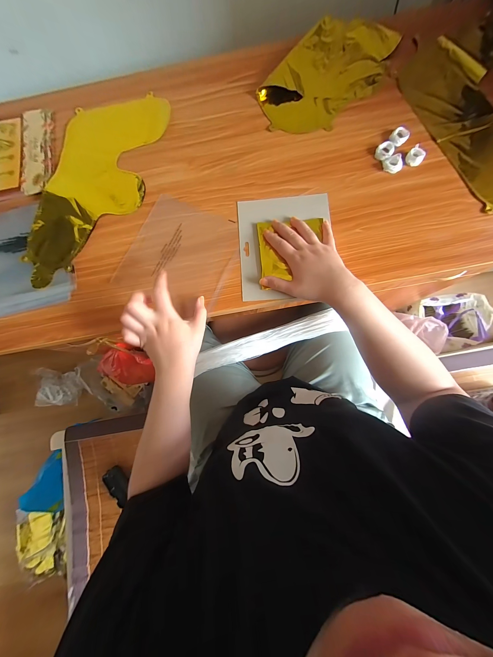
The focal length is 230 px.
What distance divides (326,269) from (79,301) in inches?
16.62

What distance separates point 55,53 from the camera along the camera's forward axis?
1.853ft

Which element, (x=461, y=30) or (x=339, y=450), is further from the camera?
(x=461, y=30)

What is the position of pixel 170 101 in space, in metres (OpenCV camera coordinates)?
(-0.155, -0.464, 0.462)

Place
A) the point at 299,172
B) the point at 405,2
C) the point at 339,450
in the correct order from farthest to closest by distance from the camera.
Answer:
the point at 405,2 → the point at 299,172 → the point at 339,450

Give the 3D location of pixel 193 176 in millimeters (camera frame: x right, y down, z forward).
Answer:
(-101, -291, 433)

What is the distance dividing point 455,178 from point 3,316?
83.2 centimetres

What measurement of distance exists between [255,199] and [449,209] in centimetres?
33.8

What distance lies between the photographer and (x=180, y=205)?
425 millimetres

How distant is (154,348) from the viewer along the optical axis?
1.104 ft

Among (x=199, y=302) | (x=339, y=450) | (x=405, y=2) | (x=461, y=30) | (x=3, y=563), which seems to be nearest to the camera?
(x=339, y=450)

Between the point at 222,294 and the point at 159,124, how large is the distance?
377 millimetres

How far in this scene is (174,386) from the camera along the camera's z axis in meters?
0.34

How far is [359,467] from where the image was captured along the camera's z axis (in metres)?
0.24

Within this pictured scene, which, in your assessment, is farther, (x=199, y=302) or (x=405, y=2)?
(x=405, y=2)

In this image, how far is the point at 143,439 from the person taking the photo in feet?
1.17

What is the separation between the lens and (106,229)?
0.42m

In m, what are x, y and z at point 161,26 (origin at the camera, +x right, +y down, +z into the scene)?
(-0.224, -0.797, 0.595)

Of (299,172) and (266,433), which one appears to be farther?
(299,172)

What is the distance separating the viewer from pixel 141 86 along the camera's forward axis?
0.49m

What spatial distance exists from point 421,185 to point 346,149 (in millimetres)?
148

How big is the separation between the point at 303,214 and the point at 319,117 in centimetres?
20.9

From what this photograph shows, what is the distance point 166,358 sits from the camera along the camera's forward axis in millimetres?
334
